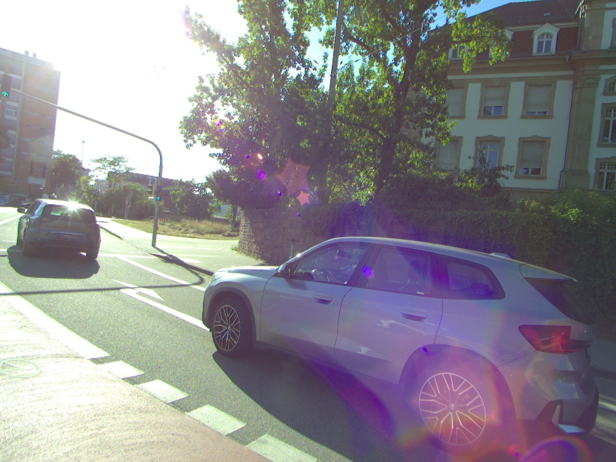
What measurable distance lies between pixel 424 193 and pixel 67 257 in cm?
1124

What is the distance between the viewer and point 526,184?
2777 centimetres

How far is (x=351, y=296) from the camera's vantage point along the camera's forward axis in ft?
11.9

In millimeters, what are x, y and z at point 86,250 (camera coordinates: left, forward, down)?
(6427, 11214, 562)

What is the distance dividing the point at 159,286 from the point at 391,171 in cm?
1195

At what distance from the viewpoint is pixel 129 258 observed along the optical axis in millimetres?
13998

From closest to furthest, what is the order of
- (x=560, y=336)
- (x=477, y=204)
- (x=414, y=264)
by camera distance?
(x=560, y=336) < (x=414, y=264) < (x=477, y=204)

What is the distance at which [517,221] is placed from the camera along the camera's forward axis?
9.04 metres

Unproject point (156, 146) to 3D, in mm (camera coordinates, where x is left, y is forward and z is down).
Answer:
(7862, 20167, -4225)

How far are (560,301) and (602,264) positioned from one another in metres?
6.84

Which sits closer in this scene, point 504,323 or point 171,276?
point 504,323

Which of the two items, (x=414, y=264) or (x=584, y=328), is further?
(x=414, y=264)

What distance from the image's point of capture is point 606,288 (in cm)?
777

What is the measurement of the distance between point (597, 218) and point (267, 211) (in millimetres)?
12631

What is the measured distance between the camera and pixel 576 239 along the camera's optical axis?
8.32 meters

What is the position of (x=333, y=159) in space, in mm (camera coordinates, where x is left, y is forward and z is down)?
(-1005, 14585, -2616)

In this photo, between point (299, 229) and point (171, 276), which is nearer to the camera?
point (171, 276)

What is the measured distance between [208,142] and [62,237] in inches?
442

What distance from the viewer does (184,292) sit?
877 centimetres

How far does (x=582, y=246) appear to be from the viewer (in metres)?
8.17

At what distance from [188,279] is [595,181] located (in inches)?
1094

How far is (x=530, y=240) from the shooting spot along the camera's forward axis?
882cm

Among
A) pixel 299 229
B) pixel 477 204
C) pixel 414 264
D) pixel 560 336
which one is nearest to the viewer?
pixel 560 336
